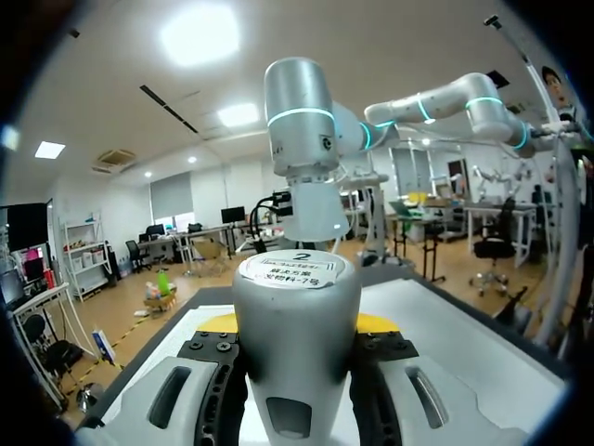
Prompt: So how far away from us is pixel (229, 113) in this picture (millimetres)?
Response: 2518 mm

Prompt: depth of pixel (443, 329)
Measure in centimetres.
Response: 23.7 cm

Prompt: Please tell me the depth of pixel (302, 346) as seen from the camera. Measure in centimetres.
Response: 6.1 cm

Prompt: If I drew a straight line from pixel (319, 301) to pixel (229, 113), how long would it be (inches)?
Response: 128.4 in

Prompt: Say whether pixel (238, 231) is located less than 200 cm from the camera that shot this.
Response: No

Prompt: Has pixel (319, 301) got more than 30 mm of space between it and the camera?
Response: Yes

